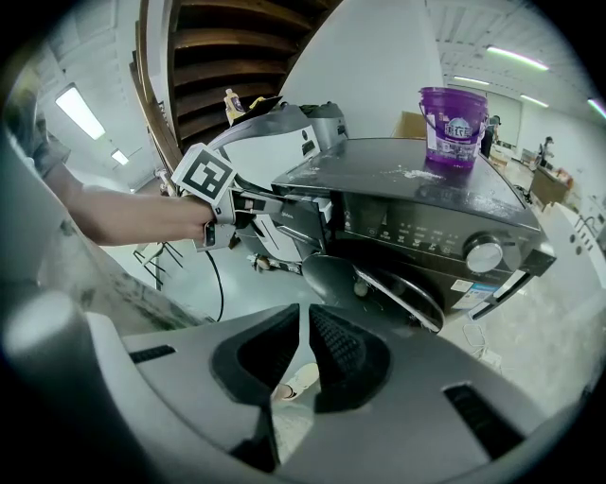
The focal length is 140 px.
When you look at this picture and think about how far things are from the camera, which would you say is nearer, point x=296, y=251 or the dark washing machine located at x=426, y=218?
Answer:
dark washing machine located at x=426, y=218
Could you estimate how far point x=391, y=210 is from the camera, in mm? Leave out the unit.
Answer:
224
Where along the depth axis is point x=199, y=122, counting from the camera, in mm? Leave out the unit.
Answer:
1028
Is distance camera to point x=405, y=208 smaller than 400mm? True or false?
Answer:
true
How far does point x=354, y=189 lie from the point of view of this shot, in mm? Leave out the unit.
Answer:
252
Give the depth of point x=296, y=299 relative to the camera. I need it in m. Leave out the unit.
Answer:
1.079
